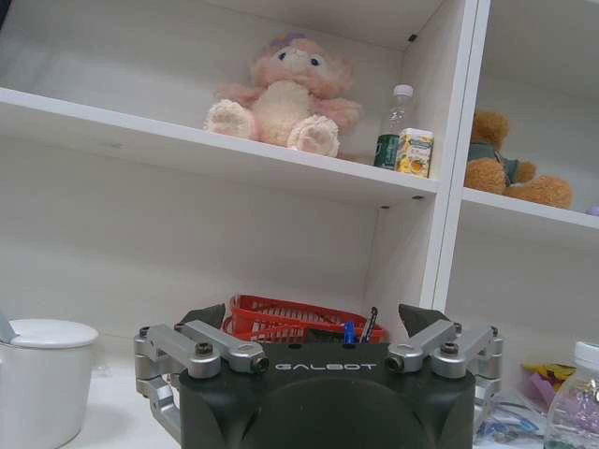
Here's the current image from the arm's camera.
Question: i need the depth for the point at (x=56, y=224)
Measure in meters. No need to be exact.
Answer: 0.66 meters

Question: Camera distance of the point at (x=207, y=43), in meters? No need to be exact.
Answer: 0.71 meters

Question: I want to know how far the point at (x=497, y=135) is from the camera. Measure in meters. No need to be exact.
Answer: 0.66 meters

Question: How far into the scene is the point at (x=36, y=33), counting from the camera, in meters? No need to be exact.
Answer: 0.68 meters

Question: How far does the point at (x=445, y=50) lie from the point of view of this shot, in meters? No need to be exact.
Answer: 0.57 meters

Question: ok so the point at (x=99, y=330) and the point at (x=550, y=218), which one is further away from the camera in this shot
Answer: the point at (x=99, y=330)

